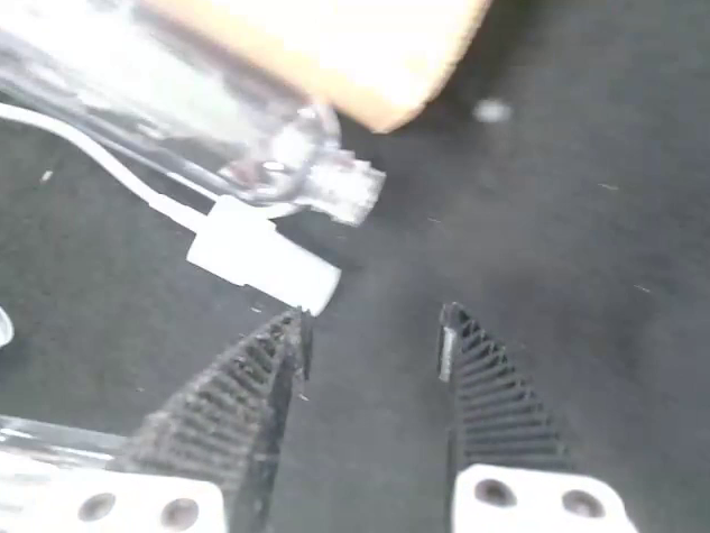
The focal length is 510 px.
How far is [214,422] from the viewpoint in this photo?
0.308 feet

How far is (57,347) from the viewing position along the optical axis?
0.166m

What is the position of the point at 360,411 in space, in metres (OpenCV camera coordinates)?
(0.002, 0.050, 0.175)

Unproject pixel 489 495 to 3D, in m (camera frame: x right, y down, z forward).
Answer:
(0.020, 0.035, 0.078)

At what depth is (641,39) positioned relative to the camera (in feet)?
0.532

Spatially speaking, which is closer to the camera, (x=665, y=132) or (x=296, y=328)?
(x=296, y=328)

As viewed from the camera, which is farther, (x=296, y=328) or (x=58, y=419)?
(x=58, y=419)

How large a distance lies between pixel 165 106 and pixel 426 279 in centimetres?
9.5

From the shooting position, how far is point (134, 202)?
16.1cm

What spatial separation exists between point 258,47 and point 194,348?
0.317 feet

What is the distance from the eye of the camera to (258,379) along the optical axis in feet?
0.350

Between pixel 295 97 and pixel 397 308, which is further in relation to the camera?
pixel 397 308

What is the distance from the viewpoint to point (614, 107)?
0.541 ft

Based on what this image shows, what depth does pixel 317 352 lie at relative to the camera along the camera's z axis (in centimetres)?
17.2

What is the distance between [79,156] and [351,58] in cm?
9.6

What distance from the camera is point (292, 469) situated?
6.96 inches

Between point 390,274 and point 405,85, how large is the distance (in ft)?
0.223

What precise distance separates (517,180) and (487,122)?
21 millimetres

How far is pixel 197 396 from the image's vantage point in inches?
3.91

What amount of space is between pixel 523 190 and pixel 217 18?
10.5 centimetres

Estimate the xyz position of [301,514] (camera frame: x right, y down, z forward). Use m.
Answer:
(-0.019, 0.087, 0.179)
